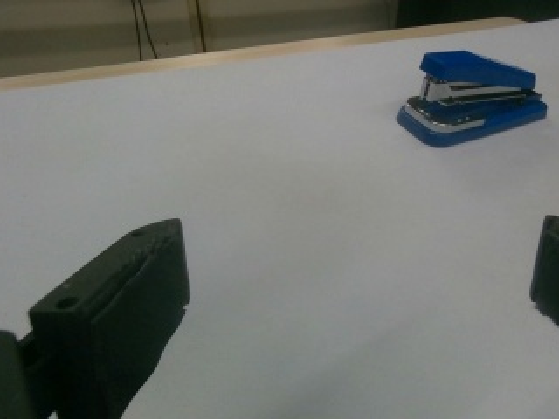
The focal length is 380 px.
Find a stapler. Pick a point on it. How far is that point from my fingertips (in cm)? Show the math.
Where the fingertips would meet: pixel (354, 234), depth: about 11.4 cm
Stapler: pixel (477, 100), depth: about 30.0 cm
Ahead = object depth - fingertip depth = 30.0 - 11.4 = 18.6 cm
Right of the fingertips: about 11.4 cm
Down from the fingertips: about -9.4 cm
Distance = sqrt(ahead^2 + right^2 + down^2) = sqrt(18.6^2 + 11.4^2 + (-9.4)^2) = 23.8 cm
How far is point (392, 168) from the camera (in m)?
0.267
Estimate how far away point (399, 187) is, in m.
0.250
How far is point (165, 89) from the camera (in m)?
0.341
